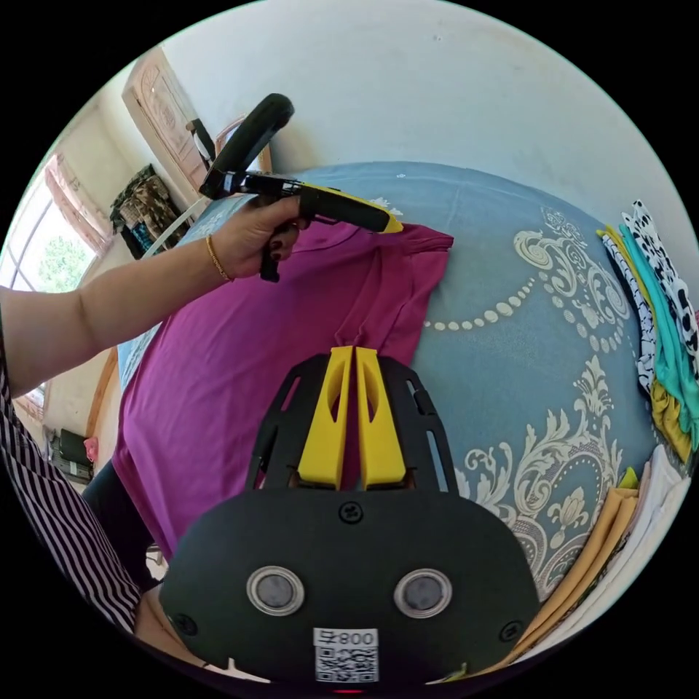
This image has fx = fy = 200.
Operator: Now determine: the point at <255, 298> or the point at <296, 325>, which is farther from the camera?
Robot: It would be the point at <255, 298>.
Operator: Does the gap between the lens and the point at <491, 382> exceed 35 centimetres?
Robot: No.
Operator: Depth estimate for the point at <379, 198>, please.
Robot: Close to 34.5 centimetres.
